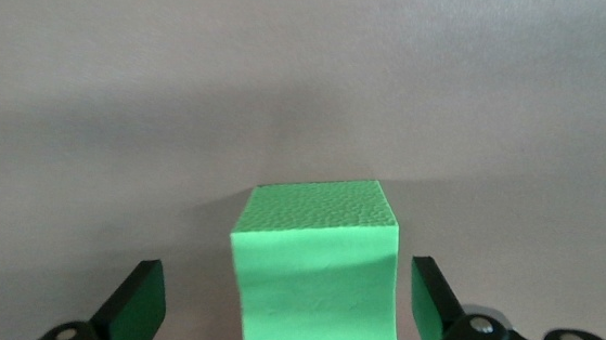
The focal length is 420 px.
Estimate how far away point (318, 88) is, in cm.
20.1
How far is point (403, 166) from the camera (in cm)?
20.5
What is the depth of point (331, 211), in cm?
16.5
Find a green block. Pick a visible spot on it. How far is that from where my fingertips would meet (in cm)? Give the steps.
Where the fingertips would meet: at (288, 265), depth: about 16.4 cm
Green block: at (314, 246), depth: about 14.9 cm
Ahead = object depth - fingertip depth = 14.9 - 16.4 = -1.5 cm
Right of the fingertips: about 1.1 cm
Down from the fingertips: about -1.2 cm
Distance = sqrt(ahead^2 + right^2 + down^2) = sqrt((-1.5)^2 + 1.1^2 + (-1.2)^2) = 2.2 cm
